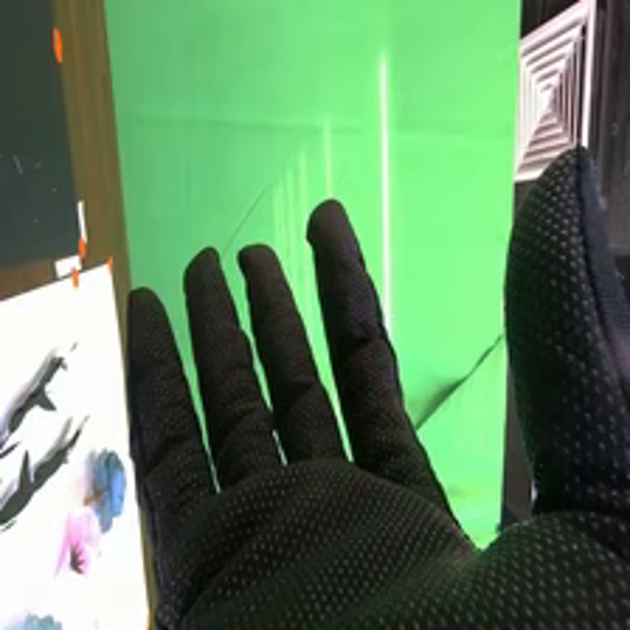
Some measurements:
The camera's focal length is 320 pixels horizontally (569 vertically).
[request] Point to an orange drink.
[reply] can't see any orange drink
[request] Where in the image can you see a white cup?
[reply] not visible
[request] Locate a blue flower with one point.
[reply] x=105, y=485
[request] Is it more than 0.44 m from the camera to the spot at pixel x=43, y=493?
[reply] nope
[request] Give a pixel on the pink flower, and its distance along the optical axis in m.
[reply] x=80, y=541, 0.318 m
